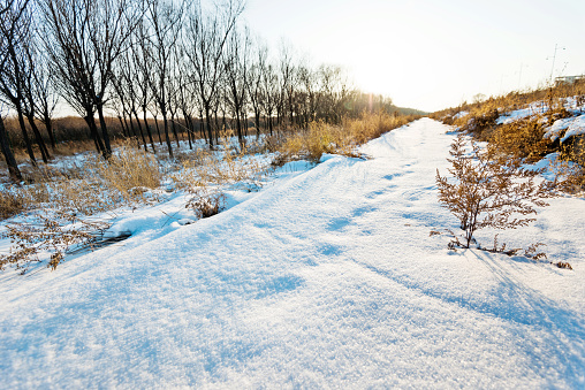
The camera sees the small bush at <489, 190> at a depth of 1.55 m.
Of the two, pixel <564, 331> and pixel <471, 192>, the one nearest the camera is pixel <564, 331>.
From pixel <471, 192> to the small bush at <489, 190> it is 0.09 m.
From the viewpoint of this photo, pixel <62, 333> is 1.21 m away.
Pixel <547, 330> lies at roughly 1.13 m from the camera.
